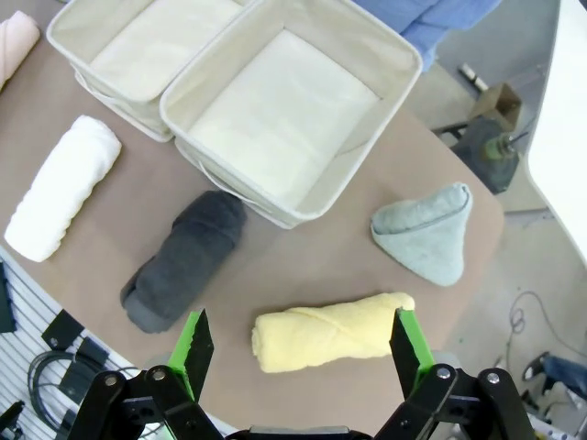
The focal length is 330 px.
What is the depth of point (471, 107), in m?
1.648
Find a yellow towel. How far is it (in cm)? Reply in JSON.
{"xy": [298, 338], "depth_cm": 40.4}
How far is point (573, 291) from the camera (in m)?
1.865
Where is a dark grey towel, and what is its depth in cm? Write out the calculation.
Pixel: (163, 288)
Endpoints: (162, 243), (209, 278)
Size in pixels = √((209 - 162)² + (278 - 243)²) = 59 px
Actual size ≈ 7.2 cm
Depth = focal length × actual size / size in pixels = 330 × 7.2 / 59 = 40.3 cm
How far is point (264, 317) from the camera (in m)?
0.422
